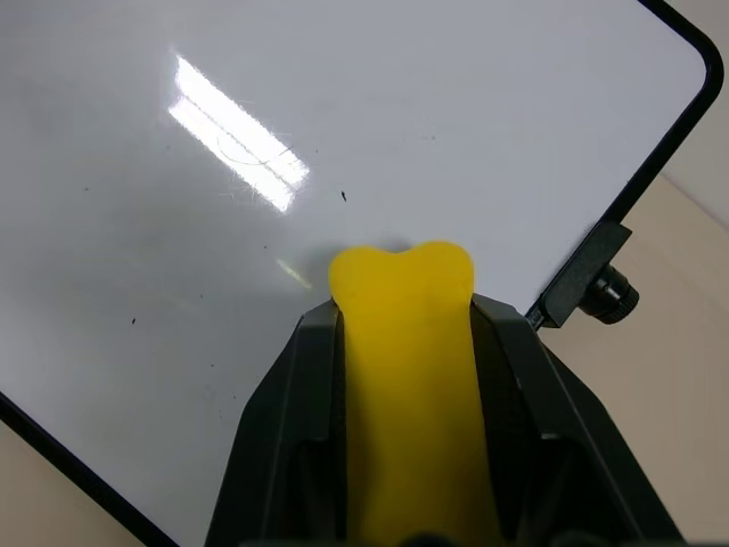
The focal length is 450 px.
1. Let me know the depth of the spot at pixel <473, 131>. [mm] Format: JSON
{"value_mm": 125}
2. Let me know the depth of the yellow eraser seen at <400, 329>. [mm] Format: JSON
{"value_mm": 89}
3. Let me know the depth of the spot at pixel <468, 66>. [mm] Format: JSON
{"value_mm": 127}
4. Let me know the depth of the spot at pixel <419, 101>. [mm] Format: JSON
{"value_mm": 126}
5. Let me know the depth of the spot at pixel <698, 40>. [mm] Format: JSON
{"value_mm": 127}
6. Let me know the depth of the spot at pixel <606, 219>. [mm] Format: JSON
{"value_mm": 123}
